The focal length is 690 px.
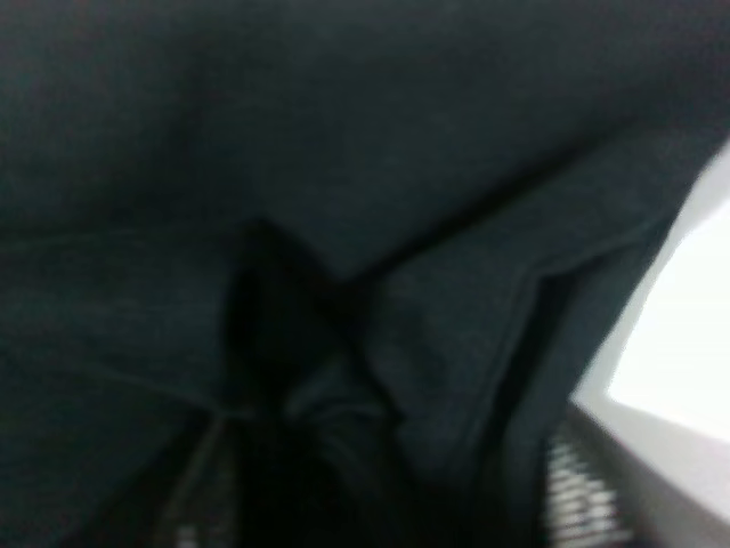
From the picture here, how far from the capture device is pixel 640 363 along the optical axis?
10.0 cm

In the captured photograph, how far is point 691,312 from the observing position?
9.7 centimetres

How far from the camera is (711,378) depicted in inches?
3.88

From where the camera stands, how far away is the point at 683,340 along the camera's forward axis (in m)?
0.098

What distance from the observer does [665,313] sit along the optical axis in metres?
0.098

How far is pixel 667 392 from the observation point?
0.328 feet
